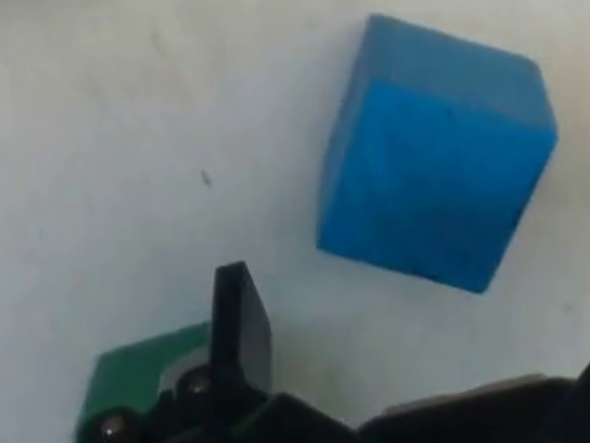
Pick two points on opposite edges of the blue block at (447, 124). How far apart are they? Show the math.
Actual size ≈ 6.6 cm
Edges: (404, 273), (471, 42)
Size in pixels = sqrt((471 - 404)^2 + (273 - 42)^2) = 241 px
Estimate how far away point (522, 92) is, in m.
0.28
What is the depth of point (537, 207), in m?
0.33
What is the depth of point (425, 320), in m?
0.36
